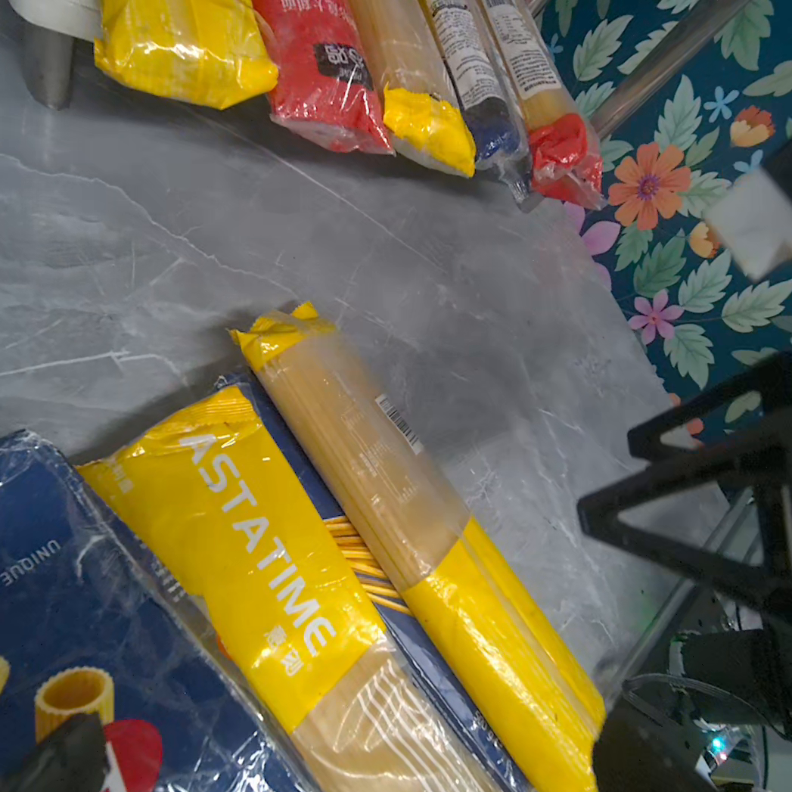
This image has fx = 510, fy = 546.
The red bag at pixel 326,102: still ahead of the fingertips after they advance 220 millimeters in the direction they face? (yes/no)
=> Yes.
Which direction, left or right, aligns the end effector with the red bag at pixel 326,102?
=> Left.
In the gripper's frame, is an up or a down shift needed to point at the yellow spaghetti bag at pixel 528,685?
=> Down.
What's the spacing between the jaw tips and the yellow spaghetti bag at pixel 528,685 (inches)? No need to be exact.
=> 8 inches.
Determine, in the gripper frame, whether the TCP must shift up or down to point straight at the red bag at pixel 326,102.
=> Up.
